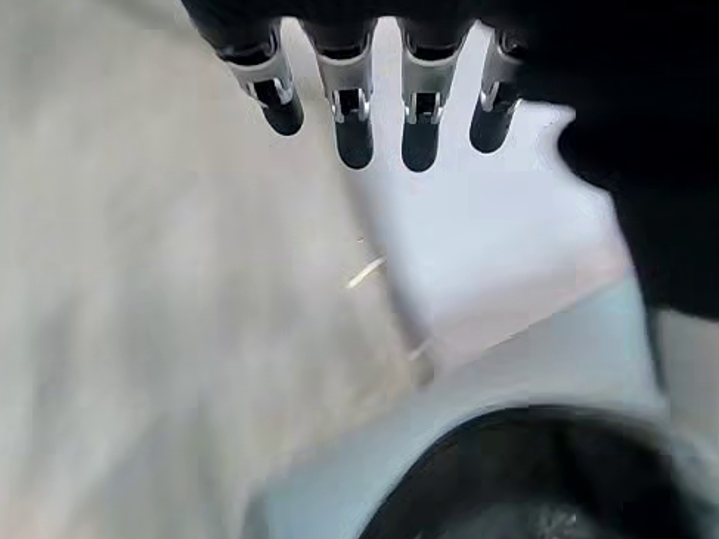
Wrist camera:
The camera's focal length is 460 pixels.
**Question:** how far is the point at (x=173, y=356) from the point at (x=673, y=248) in real life
Reply in plain English.
**Answer:** Estimated: 73.6 centimetres.

**Question:** How much distance separates the camera from the point at (x=300, y=387)? Reply in plain English.
**Answer:** Depth: 84.0 centimetres.

**Question:** As seen in the photo, which lies farther from the camera: the point at (x=238, y=251) or the point at (x=378, y=251)? Reply in plain English.
**Answer:** The point at (x=378, y=251) is the more distant one.

**Question:** Which lies at a shorter distance from the camera: the point at (x=673, y=248) or the point at (x=173, y=356)? Reply in plain English.
**Answer:** The closer one is the point at (x=673, y=248).

**Question:** Estimate how far the point at (x=300, y=387) lies from the point at (x=378, y=251) in the physical scene. Reply in plain English.
**Answer:** Around 44.9 centimetres, point to point.

**Question:** Is the point at (x=484, y=362) more than 100 centimetres from where the picture was taken? True or false?
**Answer:** false

**Question:** depth from camera for the point at (x=205, y=337)
Reply in plain English.
**Answer:** The point at (x=205, y=337) sits about 76.3 centimetres away.

**Question:** How far is the point at (x=484, y=362) located from the point at (x=238, y=251)? Reply in plain English.
**Answer:** 55.8 centimetres

